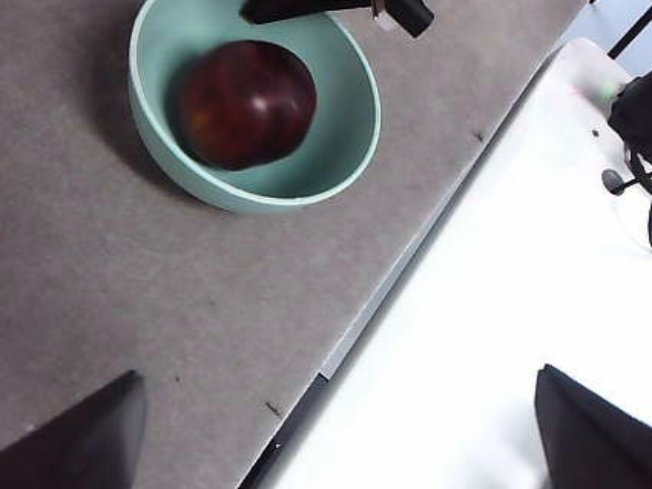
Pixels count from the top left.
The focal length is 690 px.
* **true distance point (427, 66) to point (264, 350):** 22 cm
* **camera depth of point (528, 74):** 48 cm
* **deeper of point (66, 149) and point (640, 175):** point (640, 175)
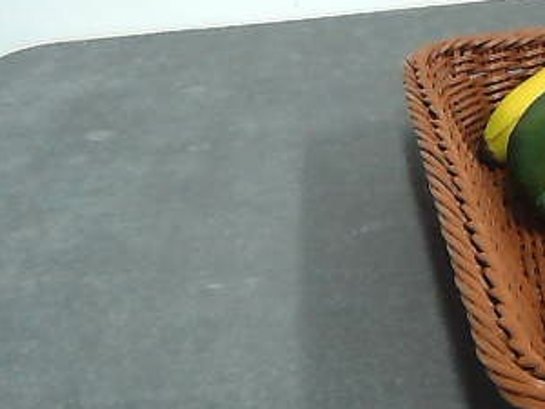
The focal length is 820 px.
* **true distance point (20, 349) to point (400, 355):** 16 cm
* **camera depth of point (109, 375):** 33 cm
